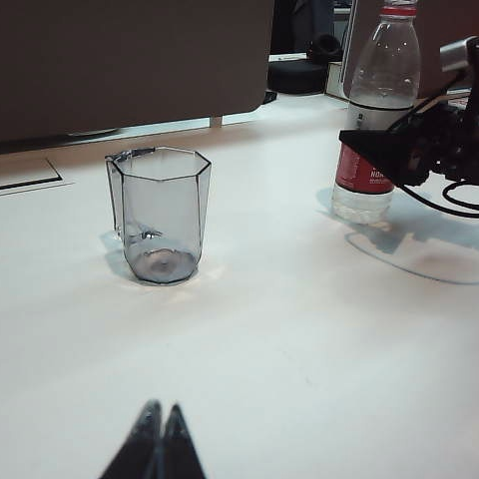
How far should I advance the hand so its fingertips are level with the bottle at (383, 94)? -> Approx. 39.5 cm.
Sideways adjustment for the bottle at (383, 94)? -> Just about 17.6 cm to the right.
